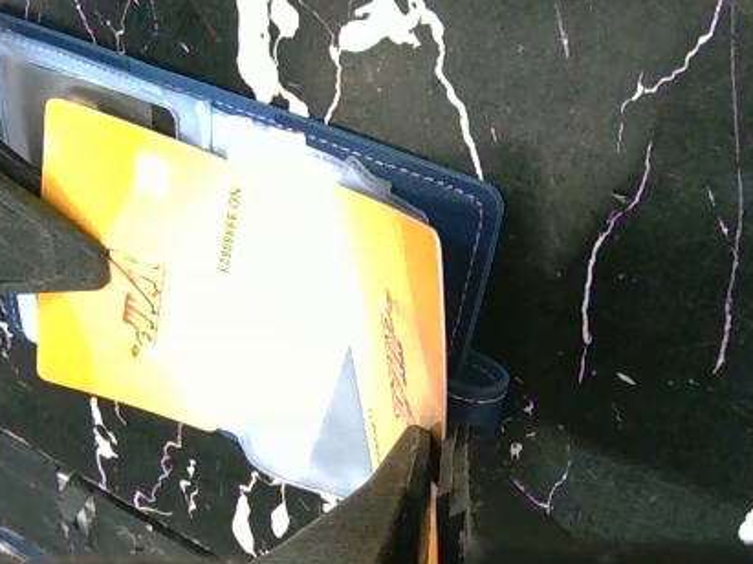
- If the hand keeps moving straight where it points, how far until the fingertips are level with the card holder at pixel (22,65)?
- 3.6 in.
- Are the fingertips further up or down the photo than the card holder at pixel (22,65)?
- Down.
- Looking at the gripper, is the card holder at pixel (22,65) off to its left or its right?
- Left.
